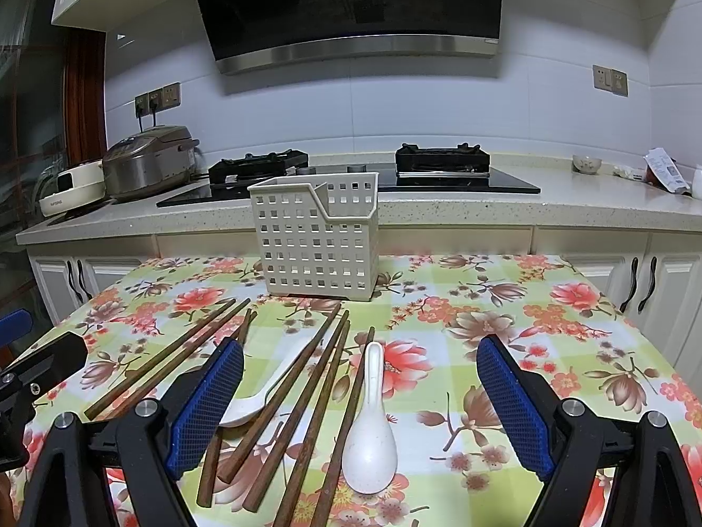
Give your best guess for how wide the basket is. Give it in m.
0.147
The basket at (315, 224) is how far from the white spoon at (368, 464) (m)?
0.266
